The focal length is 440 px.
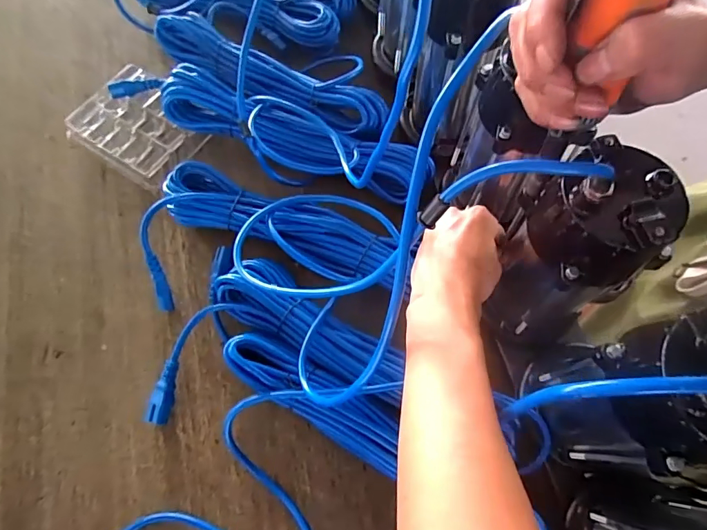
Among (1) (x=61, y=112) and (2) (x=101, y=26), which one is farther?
(2) (x=101, y=26)

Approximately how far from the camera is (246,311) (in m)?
0.48

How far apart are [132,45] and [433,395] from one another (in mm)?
721

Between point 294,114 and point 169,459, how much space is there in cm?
42.0

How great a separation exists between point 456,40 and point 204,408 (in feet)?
1.48

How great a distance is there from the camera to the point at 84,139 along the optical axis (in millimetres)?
608

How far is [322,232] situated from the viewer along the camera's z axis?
50.7cm

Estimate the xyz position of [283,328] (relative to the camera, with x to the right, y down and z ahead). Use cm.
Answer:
(-7.4, 6.7, 47.0)

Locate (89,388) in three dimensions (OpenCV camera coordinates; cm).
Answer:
(-29.1, 13.6, 49.7)

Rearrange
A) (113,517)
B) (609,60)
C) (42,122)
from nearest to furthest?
(609,60) < (113,517) < (42,122)

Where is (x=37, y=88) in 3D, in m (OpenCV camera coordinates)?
(-0.469, -0.262, 0.672)

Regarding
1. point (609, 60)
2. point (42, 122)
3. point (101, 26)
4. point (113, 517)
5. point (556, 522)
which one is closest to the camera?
point (609, 60)

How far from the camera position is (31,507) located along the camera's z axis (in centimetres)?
45.0

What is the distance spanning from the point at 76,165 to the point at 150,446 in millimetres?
391

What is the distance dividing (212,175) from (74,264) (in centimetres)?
20.2

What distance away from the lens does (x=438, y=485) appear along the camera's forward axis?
20.9 centimetres

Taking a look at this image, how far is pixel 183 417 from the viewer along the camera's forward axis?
0.48 meters

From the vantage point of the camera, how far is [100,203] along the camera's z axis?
1.929 ft

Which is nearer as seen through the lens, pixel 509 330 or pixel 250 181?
pixel 509 330

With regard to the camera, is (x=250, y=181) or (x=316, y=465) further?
(x=250, y=181)

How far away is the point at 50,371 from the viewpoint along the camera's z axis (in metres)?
0.51

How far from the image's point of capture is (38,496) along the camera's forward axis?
0.45 m

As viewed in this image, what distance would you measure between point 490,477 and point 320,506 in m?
0.28
